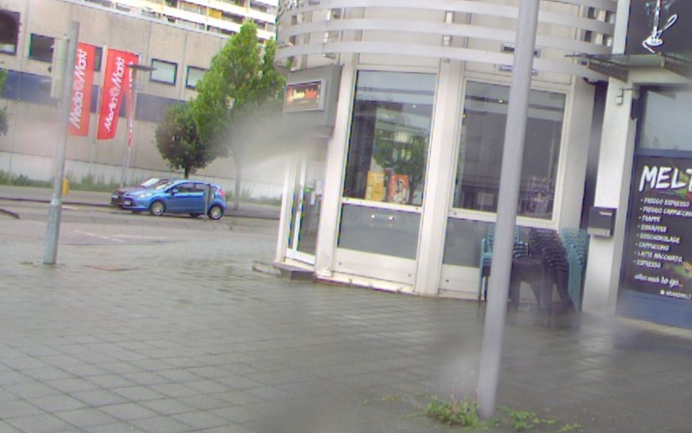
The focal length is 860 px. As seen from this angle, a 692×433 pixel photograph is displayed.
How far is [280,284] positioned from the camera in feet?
42.7

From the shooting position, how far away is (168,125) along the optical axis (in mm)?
55952

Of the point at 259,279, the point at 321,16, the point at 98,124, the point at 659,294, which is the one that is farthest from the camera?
the point at 98,124

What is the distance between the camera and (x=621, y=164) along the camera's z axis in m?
11.2

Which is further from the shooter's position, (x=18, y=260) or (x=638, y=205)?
(x=18, y=260)

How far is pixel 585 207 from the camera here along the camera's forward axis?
12.5 metres

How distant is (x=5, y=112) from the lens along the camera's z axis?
163 ft

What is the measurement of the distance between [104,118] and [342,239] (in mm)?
40905

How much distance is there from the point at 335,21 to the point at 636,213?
531 centimetres

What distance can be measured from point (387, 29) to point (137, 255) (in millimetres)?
6559

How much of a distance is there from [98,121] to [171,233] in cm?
2862

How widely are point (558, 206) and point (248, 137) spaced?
35258 millimetres

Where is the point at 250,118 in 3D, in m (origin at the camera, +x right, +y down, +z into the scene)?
(-4.61, -4.75, 44.42)

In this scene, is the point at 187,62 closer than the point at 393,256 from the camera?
No

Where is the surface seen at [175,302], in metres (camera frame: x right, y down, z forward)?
(-1.90, 0.95, 10.33)

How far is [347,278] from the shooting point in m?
13.3

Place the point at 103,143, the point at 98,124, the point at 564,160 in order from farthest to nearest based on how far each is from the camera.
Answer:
the point at 103,143 → the point at 98,124 → the point at 564,160

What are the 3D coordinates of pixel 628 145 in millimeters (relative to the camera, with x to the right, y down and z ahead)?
(3827, -936, 11199)

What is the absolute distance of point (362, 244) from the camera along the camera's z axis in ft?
44.0

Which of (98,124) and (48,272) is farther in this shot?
(98,124)

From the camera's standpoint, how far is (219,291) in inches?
449

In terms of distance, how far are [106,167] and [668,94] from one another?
51.2 m

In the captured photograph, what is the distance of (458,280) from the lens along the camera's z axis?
41.0 ft
